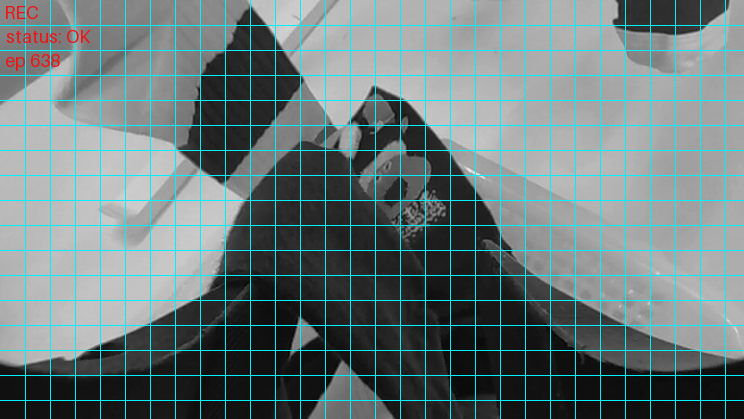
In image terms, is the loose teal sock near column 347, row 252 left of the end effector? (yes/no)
yes

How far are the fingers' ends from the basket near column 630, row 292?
roughly 7.5 inches

